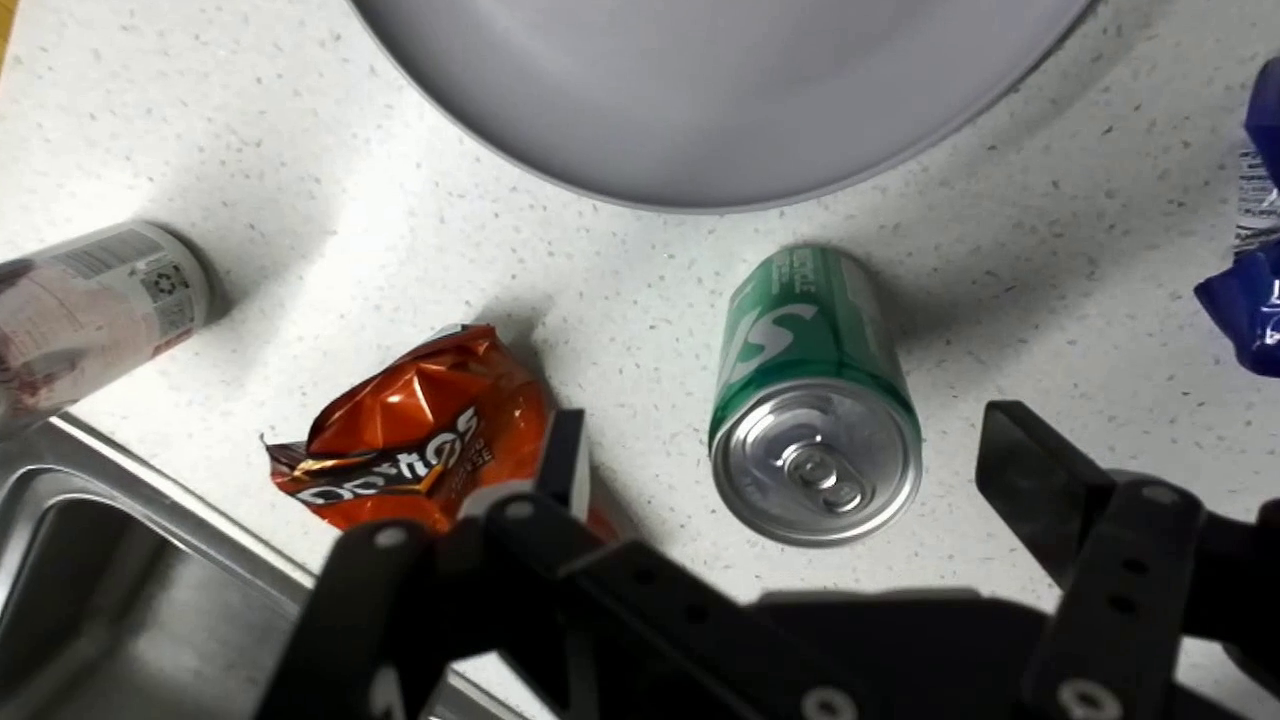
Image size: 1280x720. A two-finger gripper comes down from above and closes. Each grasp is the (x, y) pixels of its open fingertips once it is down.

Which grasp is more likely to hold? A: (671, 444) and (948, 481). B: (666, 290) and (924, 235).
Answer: A

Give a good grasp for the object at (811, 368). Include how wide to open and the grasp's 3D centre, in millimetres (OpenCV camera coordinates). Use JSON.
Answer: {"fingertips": [[682, 409], [949, 407]], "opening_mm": 77, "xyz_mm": [49, 17, 216]}

